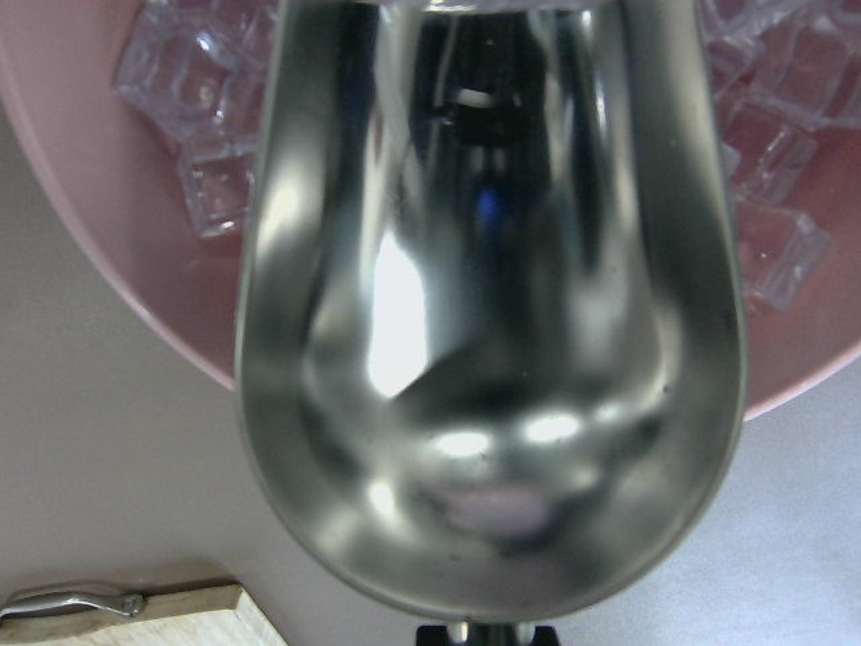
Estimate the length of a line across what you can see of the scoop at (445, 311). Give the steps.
Real span ≈ 9.8 cm
Edges: (238, 311), (740, 311)
Apparent span = 740 - 238 = 502 px
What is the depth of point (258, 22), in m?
0.151
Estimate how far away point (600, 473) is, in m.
0.132
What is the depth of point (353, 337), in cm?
13.2
